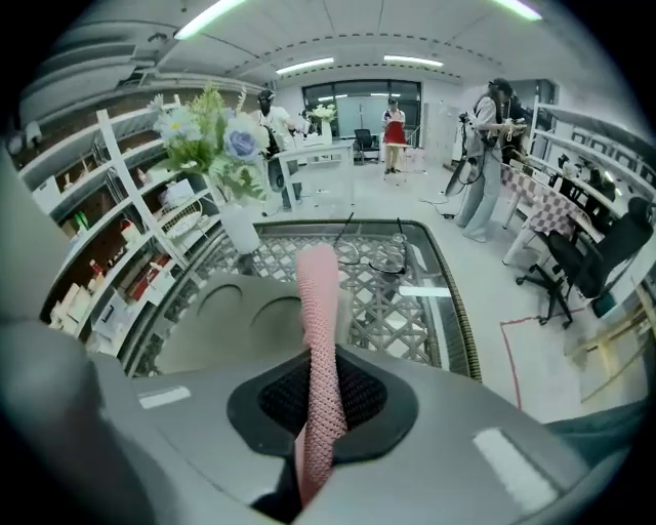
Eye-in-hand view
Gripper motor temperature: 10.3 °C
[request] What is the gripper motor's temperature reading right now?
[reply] 10.3 °C
[request] is the surface at column 394, row 180 behind the box located at column 220, row 319 depth-wise
Write 1 for yes and 0 for no.
[reply] 1
[request] So how far away from us is the surface at column 437, row 297 in this picture? [meters]
[reply] Depth: 0.216 meters.
[request] Which one is more distant from the lens: the surface at column 472, row 280 or the surface at column 282, row 347?
[reply] My answer is the surface at column 472, row 280.
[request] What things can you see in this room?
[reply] I can see a glass-topped table with a pair of glasses on it, flowers in a vase, shelves with assorted items, a pink cloth-like strip, office chairs, other tables and several people.
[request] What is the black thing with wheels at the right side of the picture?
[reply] It is a black office chair on wheels.
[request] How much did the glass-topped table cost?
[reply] I can't tell from the photo.
